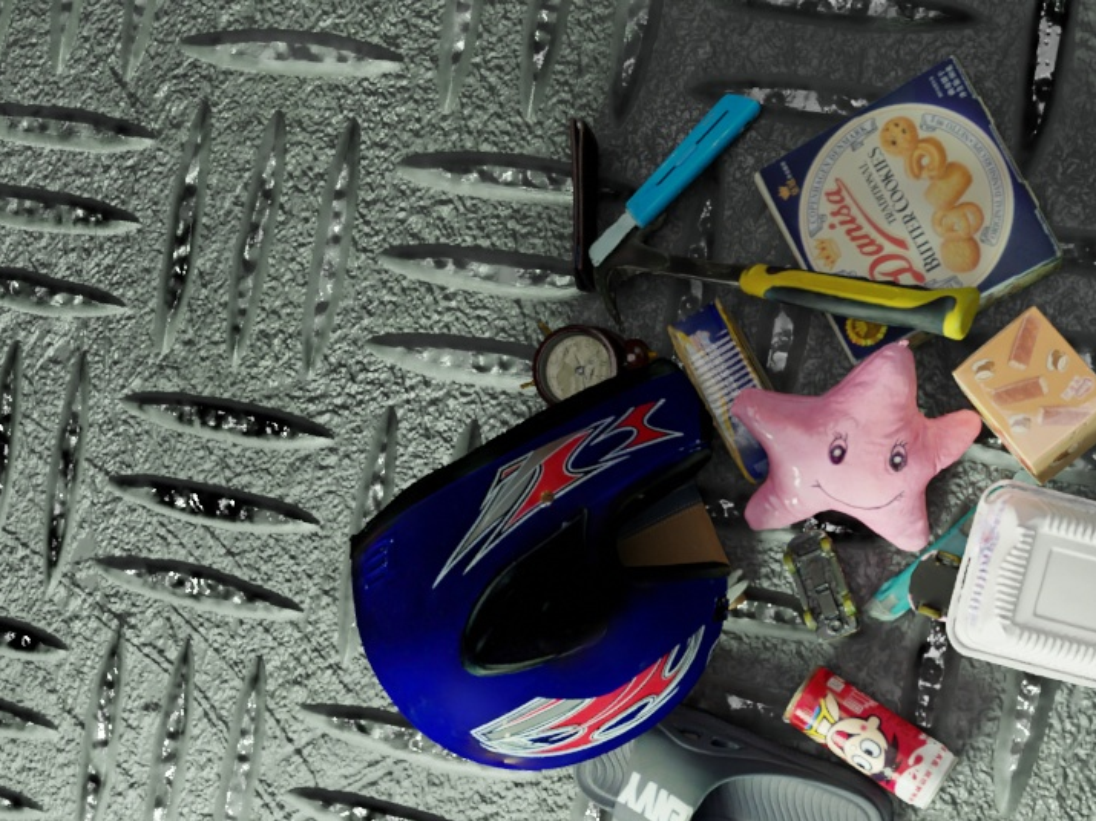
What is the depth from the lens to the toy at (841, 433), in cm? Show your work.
Edges: (734, 417), (980, 417)
Real size across the view ≈ 18.7 cm
Apparent size = 980 - 734 = 246 px
Focal length ≈ 1410 px
Distance = focal length × real size / apparent size = 1410 × 18.7 / 246 = 107.2 cm
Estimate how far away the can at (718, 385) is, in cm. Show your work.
Edges: (678, 320), (766, 477)
Real size across the view ≈ 14.6 cm
Apparent size = √((766 - 678)² + (477 - 320)²) = 180 px
Distance = focal length × real size / apparent size = 1410 × 14.6 / 180 = 114.4 cm
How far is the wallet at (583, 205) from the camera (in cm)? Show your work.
Edges: (584, 121), (587, 293)
Real size across the view ≈ 14.2 cm
Apparent size = √((587 - 584)² + (293 - 121)²) = 172 px
Distance = focal length × real size / apparent size = 1410 × 14.2 / 172 = 116.4 cm
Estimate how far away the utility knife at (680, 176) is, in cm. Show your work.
Edges: (749, 97), (589, 259)
Real size across the view ≈ 18.5 cm
Apparent size = √((749 - 589)² + (259 - 97)²) = 228 px
Distance = focal length × real size / apparent size = 1410 × 18.5 / 228 = 114.4 cm
